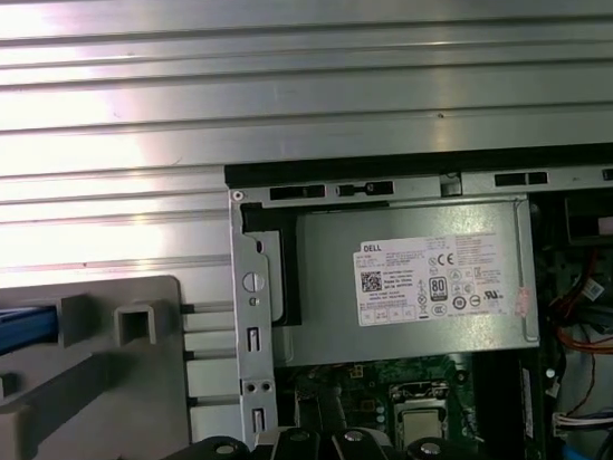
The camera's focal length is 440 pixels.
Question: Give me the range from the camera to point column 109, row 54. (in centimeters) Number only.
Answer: 38.0

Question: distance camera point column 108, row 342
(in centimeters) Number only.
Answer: 36.5

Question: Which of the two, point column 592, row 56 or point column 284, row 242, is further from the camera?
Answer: point column 592, row 56

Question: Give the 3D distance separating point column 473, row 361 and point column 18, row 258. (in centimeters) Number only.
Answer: 39.6

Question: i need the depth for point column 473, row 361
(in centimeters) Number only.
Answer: 36.7

